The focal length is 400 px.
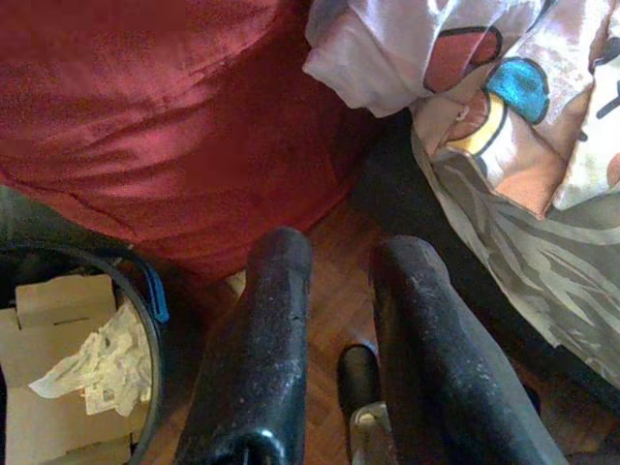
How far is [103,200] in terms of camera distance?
0.315 metres

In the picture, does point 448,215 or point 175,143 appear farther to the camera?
point 448,215

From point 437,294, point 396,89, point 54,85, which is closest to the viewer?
point 437,294

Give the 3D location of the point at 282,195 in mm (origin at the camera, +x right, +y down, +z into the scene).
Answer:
(-37, -49, 508)

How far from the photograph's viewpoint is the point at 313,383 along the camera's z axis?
2.106ft

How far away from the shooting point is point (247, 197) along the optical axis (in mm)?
449

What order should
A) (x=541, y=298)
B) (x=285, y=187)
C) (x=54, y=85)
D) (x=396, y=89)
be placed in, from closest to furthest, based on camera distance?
(x=54, y=85) < (x=396, y=89) < (x=541, y=298) < (x=285, y=187)

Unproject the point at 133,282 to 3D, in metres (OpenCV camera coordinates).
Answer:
(-0.217, 0.060, 0.477)

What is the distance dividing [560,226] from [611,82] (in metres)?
0.119

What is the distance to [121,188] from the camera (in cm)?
30.6

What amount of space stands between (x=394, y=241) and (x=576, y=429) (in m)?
0.723

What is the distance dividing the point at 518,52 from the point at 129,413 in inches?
21.98

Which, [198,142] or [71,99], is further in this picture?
[198,142]

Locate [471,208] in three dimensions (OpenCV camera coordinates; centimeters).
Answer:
(16.0, -2.4, 38.9)

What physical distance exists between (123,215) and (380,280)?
0.323m

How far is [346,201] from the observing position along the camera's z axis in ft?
2.261

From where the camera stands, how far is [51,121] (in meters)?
0.207

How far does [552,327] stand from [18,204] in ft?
1.983

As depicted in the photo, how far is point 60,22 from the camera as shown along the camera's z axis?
16.1 cm

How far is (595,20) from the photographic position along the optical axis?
0.244 m

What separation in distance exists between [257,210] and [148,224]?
0.145m

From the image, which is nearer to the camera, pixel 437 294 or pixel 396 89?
pixel 437 294

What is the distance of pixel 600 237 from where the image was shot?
0.993 ft
